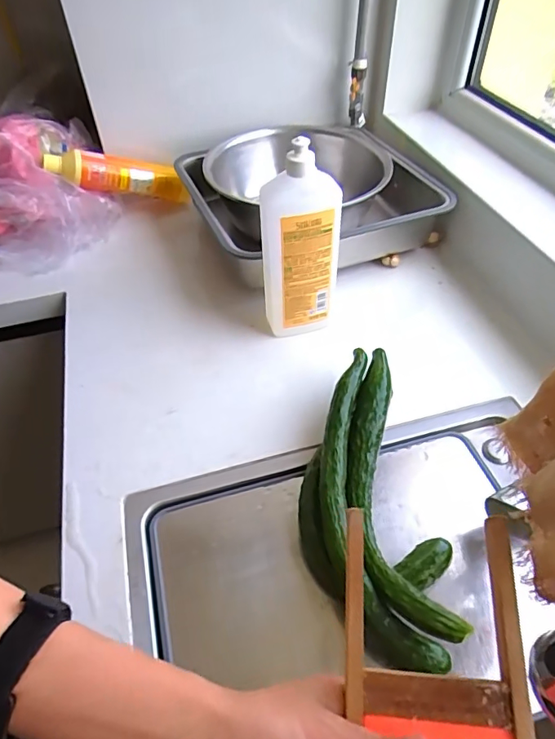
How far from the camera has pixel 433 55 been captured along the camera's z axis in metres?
0.858

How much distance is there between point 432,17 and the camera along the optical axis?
0.818m

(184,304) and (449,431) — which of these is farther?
(184,304)

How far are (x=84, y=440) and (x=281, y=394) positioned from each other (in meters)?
0.233

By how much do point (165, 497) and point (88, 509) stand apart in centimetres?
7.6

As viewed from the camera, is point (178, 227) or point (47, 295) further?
point (178, 227)

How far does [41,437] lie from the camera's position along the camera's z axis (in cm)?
104.0

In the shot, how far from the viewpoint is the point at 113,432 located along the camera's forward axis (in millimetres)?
558

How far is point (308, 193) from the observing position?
510 mm

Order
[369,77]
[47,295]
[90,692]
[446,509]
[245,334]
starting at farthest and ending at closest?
[369,77], [47,295], [245,334], [446,509], [90,692]

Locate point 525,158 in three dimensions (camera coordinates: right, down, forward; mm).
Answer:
(491, -419, 958)

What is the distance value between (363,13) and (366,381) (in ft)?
2.101

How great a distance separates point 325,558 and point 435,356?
0.451 metres

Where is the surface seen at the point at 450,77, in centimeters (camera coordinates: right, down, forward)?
(29.7, -50.3, 82.9)

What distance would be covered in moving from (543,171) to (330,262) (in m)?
0.672

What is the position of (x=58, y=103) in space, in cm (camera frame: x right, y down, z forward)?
(-42.2, -51.3, 93.0)

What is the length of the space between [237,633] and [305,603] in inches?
2.62

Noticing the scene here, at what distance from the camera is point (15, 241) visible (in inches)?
31.40

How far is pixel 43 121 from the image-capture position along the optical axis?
0.804 m

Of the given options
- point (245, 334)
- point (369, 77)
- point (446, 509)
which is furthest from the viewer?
point (369, 77)

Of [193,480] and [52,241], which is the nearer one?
[193,480]

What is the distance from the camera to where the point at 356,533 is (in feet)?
0.990

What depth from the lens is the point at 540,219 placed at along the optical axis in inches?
42.05
